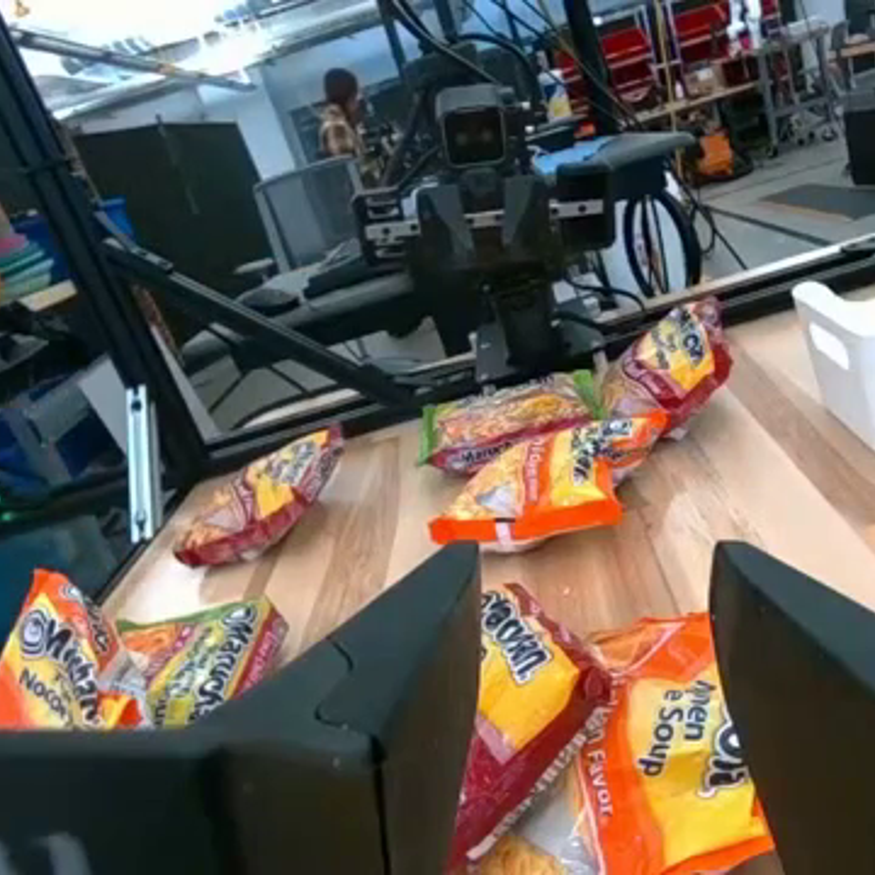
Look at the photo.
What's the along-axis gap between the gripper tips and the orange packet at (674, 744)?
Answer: 10.0 centimetres
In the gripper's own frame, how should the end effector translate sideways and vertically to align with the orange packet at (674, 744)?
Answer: right: 3.6 centimetres, down: 11.9 centimetres
